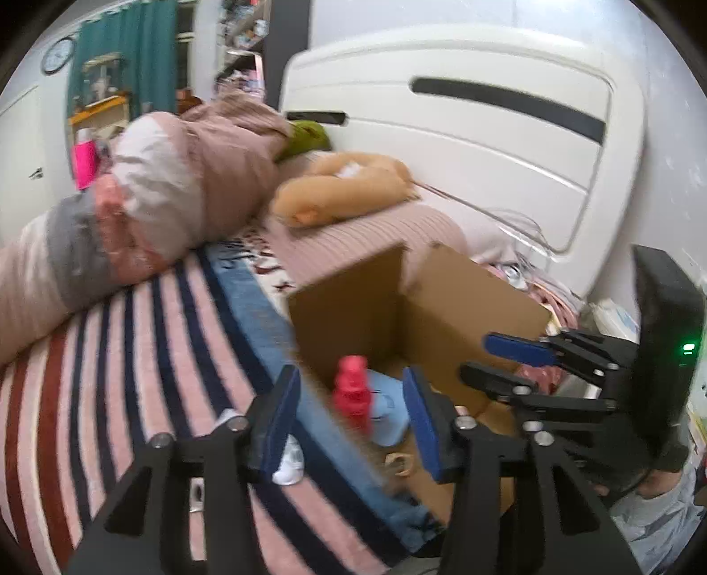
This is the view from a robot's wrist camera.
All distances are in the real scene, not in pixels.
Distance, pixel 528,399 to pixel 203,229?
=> ~65.2 cm
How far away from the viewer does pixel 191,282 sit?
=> ~49.8 cm
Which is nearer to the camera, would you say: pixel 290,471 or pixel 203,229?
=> pixel 290,471
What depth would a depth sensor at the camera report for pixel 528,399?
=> ~12.3 cm
